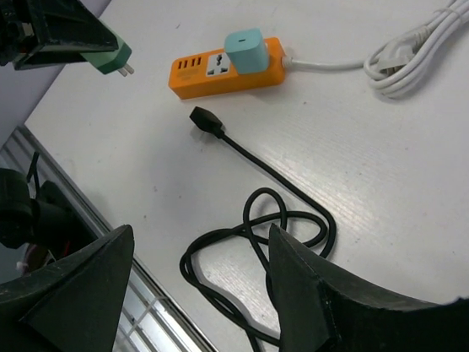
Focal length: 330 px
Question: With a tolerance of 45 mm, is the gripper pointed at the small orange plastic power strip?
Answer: no

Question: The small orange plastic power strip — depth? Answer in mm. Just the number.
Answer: 439

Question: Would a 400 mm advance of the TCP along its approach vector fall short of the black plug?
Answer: no

